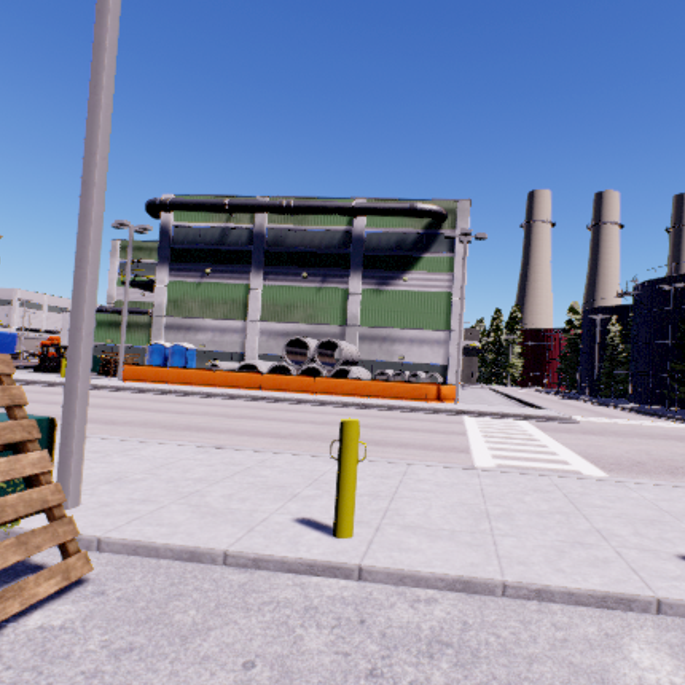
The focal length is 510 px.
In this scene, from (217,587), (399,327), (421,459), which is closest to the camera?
(217,587)

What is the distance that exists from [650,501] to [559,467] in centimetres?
404

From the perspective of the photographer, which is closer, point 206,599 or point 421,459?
point 206,599

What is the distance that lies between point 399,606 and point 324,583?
0.72 meters

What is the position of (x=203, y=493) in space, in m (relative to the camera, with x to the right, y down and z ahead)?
(-1.76, 1.95, 6.76)

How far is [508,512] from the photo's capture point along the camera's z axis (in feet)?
20.8

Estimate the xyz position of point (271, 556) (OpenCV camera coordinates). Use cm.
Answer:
(-62, 194, 466)

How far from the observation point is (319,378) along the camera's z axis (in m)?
30.5

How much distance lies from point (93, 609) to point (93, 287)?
349 centimetres

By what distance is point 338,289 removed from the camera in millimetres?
40147

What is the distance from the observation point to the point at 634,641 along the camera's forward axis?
350 cm

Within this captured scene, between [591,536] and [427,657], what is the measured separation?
3.13 meters

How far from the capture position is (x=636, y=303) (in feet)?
161

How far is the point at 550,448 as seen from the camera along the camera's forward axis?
46.8 feet

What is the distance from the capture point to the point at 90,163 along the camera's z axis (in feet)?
19.8

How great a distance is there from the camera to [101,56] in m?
6.10

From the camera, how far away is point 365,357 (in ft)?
129

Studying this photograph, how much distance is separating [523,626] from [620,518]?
3355 millimetres

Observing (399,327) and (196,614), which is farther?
(399,327)

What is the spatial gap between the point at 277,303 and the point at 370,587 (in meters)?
37.5

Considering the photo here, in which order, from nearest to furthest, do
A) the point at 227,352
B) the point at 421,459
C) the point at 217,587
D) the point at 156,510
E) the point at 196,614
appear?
the point at 196,614, the point at 217,587, the point at 156,510, the point at 421,459, the point at 227,352

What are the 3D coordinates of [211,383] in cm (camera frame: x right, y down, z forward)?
(-782, 249, 3196)

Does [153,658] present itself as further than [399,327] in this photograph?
No
